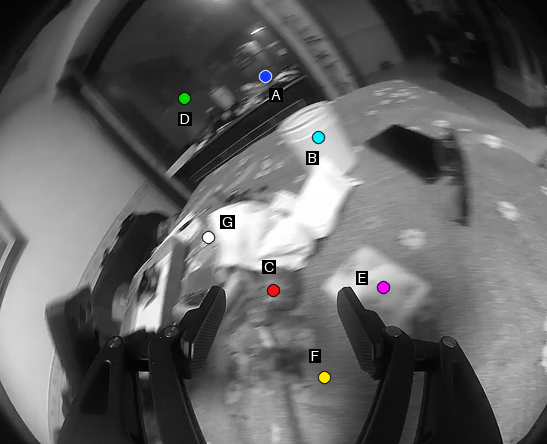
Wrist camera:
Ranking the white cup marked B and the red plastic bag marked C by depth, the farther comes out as the white cup.
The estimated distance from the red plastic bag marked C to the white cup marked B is 204 millimeters.
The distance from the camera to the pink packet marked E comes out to 144 millimeters.
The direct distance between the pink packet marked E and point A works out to 1342 millimeters.
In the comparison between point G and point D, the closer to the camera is point G.
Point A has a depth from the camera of 1020 millimeters.
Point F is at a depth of 144 millimeters.
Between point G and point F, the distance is 366 millimeters.
